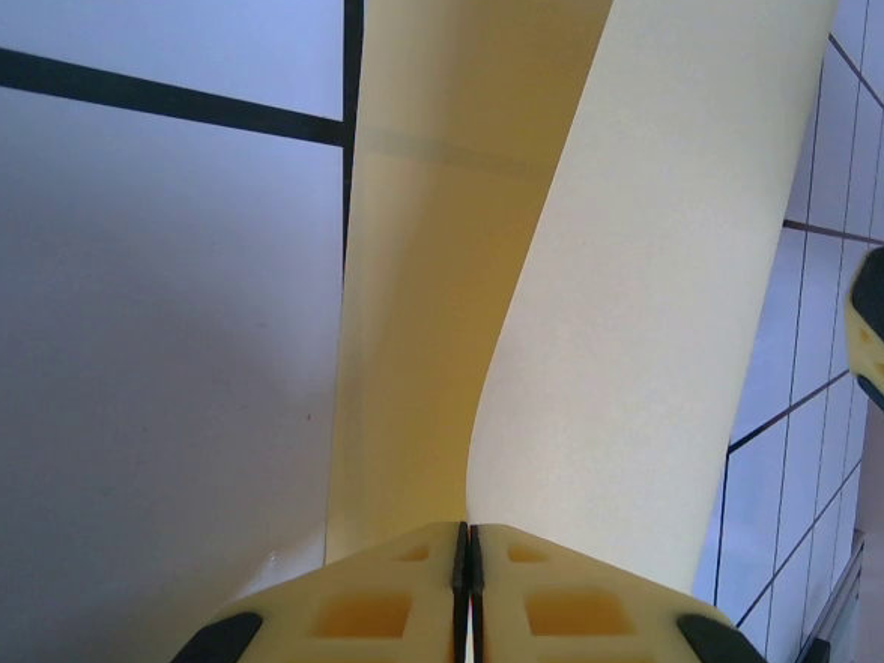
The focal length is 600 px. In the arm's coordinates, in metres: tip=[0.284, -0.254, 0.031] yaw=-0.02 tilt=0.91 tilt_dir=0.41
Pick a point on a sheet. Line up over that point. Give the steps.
Sheet: pixel (660, 269)
Where the gripper would land: (376, 510)
Offset right in the image ≈ 0.087 m
Offset up in the image ≈ 0.043 m
Image right, in the arm's axes = (cos(yaw), sin(yaw)) = (cos(-0.02), sin(-0.02)) = (1.000, -0.020)
Image up, in the arm's axes = (-sin(yaw), cos(yaw)) = (0.020, 1.000)
Move = offset right × image right + offset up × image up = 0.087 × (1.000, -0.020) + 0.043 × (0.020, 1.000) = (0.088, 0.041) m
Target = tip + move = (0.284, -0.254) + (0.088, 0.041) = (0.372, -0.213) m
Distance to move = √(0.088² + 0.041²) = 0.097 m
Lined up before moving (within 0.02 m)? 0.097 ≥ 0.02, so no
